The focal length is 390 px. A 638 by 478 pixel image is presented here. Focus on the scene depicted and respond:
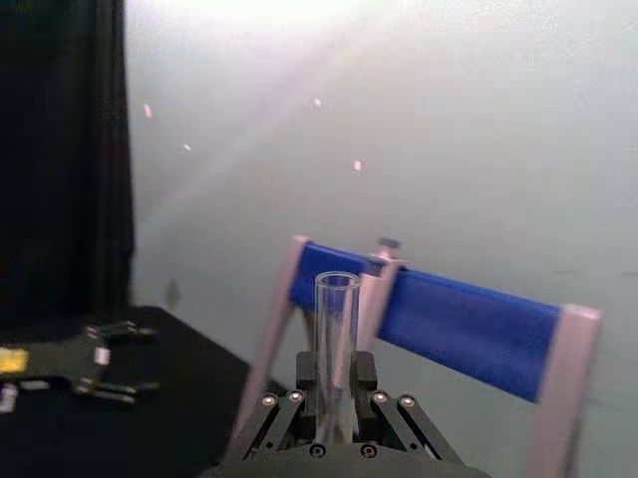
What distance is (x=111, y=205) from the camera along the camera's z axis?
0.953 metres

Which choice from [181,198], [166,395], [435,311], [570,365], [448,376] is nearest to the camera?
[570,365]

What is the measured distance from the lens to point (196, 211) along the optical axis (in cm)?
78.3

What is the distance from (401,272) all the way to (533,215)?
0.144 m

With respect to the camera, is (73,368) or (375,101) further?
(375,101)

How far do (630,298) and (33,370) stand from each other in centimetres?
54.2

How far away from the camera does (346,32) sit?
0.506 meters

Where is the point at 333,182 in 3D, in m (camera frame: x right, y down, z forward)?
(0.023, -0.078, 0.542)

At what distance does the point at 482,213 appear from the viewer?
0.408 m

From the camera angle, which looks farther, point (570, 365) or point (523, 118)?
point (523, 118)

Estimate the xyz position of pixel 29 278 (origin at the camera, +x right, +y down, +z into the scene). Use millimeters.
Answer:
(-650, 88, 879)

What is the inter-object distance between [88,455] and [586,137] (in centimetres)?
61.6

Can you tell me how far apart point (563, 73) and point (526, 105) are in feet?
0.123

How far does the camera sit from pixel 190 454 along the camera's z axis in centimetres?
46.7

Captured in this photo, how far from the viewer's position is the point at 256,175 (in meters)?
0.650

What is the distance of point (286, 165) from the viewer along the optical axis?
23.64 inches

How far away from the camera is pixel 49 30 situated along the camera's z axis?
0.834m

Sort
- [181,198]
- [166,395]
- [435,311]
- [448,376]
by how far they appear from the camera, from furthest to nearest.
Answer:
[181,198]
[166,395]
[448,376]
[435,311]

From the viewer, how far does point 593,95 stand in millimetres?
336

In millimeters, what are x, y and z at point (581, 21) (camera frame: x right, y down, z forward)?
(230, -189, 338)

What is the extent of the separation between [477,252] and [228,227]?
447mm

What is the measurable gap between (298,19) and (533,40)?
0.328 m

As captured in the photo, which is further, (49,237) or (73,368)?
(49,237)
